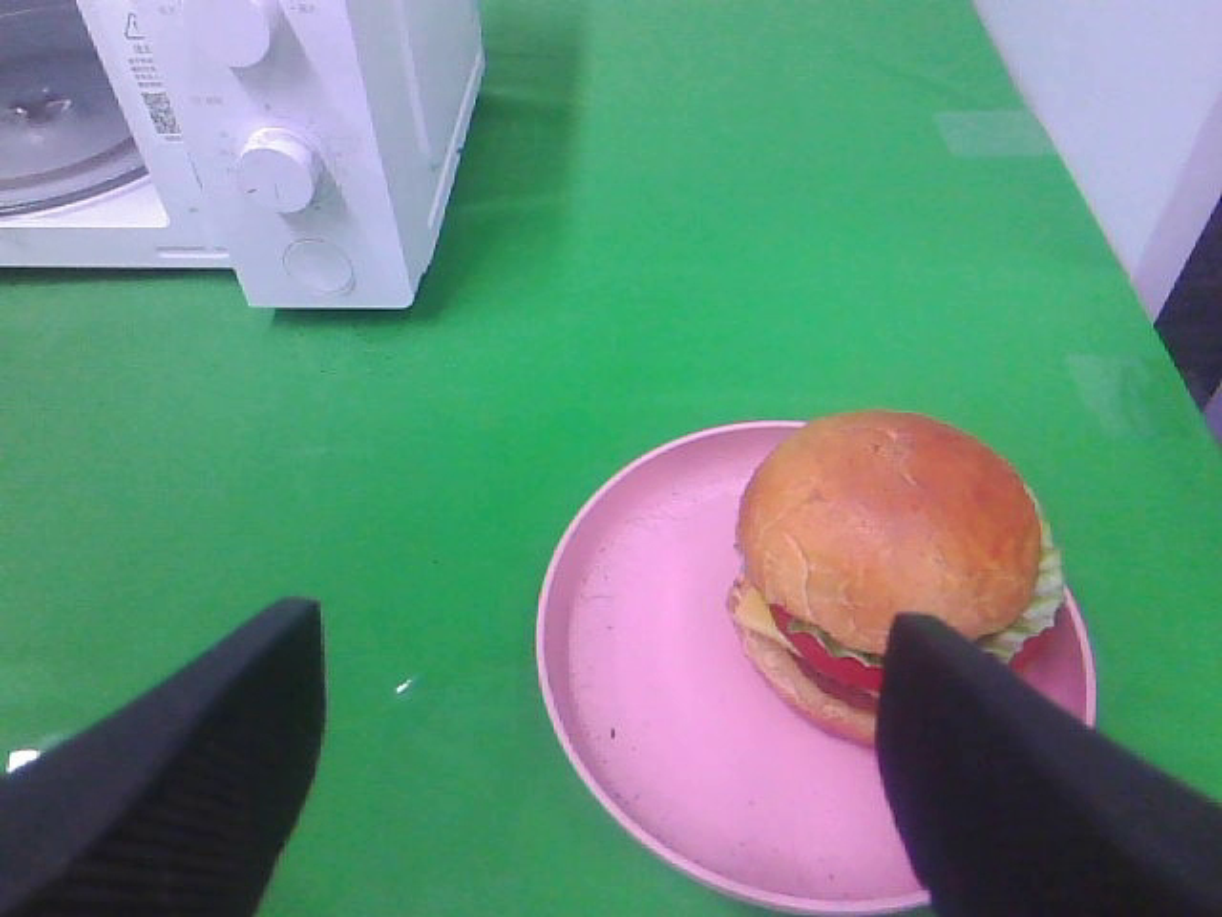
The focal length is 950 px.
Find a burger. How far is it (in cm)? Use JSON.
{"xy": [888, 545], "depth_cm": 31.2}
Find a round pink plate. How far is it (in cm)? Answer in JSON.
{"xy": [650, 709], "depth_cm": 36.8}
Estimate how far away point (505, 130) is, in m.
0.664
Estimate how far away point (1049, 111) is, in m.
0.667
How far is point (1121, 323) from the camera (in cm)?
50.5
